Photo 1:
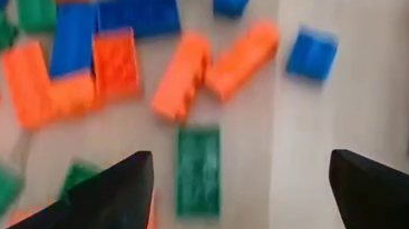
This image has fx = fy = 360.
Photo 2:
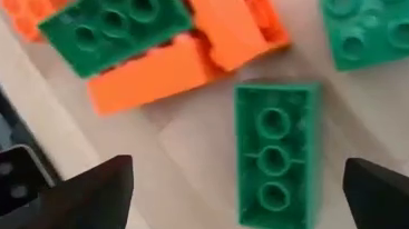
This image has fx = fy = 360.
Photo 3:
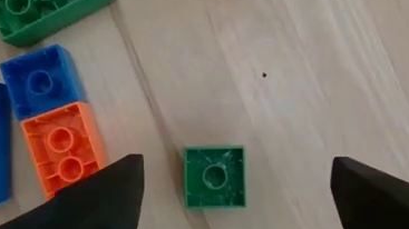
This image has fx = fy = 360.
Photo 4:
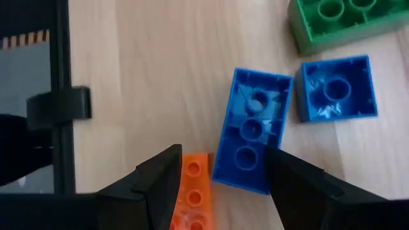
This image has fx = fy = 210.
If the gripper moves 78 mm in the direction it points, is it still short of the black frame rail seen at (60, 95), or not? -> no
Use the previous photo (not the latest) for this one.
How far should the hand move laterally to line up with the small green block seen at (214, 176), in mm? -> I'd say 7 mm left.
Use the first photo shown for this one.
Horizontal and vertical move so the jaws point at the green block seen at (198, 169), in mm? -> Approximately 17 mm left and 75 mm down.
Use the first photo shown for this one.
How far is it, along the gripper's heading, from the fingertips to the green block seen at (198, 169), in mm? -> 124 mm or so.
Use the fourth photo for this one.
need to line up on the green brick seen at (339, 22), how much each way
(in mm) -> Adjust 64 mm right and 64 mm up.
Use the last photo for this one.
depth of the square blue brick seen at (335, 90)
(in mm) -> About 111 mm from the camera.
